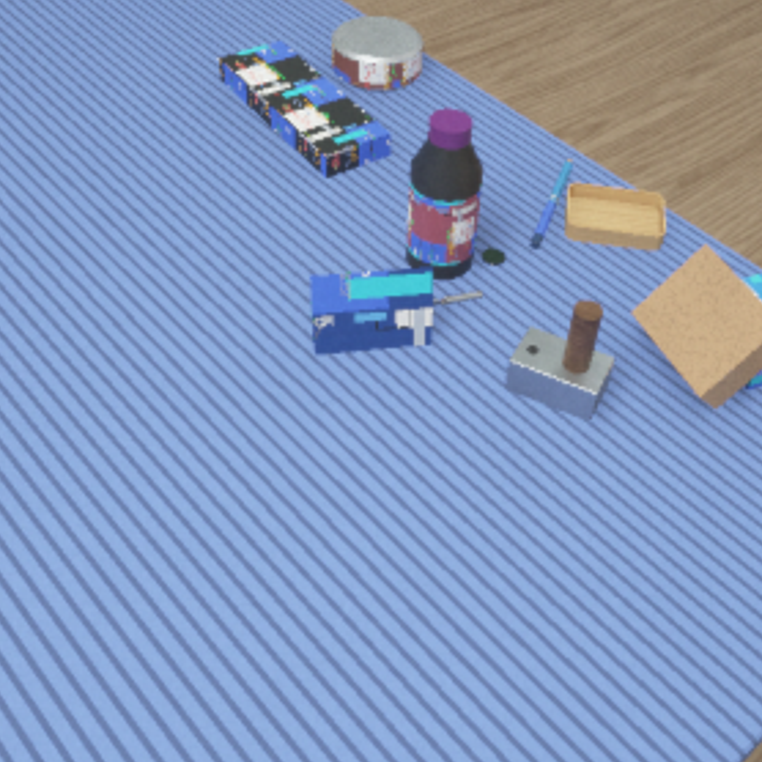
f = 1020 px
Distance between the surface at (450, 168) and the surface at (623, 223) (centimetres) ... 19 cm
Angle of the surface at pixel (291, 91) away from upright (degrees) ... 90°
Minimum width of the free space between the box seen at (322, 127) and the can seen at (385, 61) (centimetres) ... 3 cm
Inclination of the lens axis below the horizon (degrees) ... 47°
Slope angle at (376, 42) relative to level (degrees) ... 1°
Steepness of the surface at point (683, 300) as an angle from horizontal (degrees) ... 45°
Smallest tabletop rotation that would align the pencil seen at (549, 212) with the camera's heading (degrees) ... 19°
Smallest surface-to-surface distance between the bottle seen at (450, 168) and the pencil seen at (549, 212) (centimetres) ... 5 cm
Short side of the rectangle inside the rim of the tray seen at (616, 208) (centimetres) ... 6 cm
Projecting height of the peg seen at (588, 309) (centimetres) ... 5 cm
